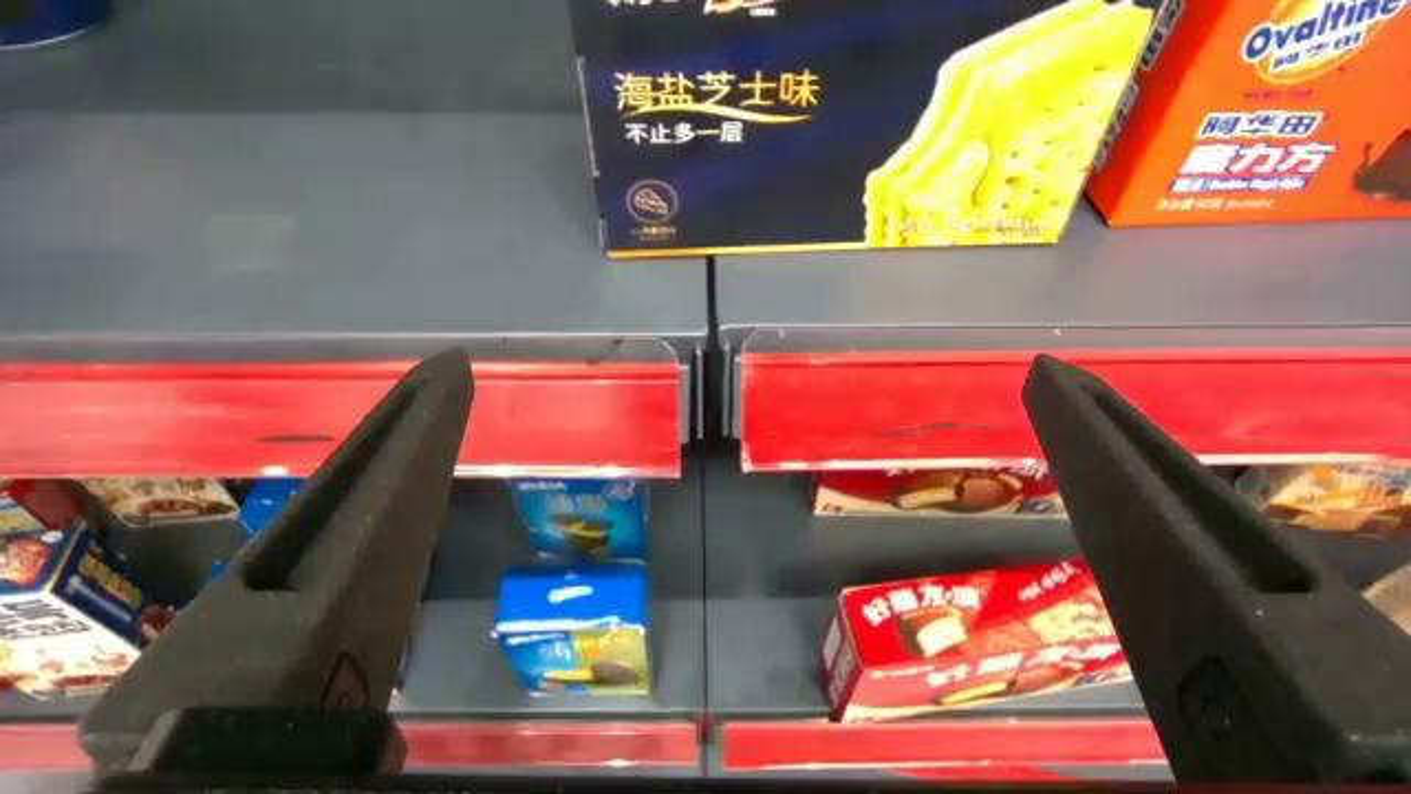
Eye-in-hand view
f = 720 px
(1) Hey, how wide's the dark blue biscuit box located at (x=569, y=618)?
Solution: 97 millimeters
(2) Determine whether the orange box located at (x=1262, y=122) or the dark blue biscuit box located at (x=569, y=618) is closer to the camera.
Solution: The orange box
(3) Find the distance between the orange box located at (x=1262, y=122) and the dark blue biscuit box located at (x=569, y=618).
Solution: 426 millimeters
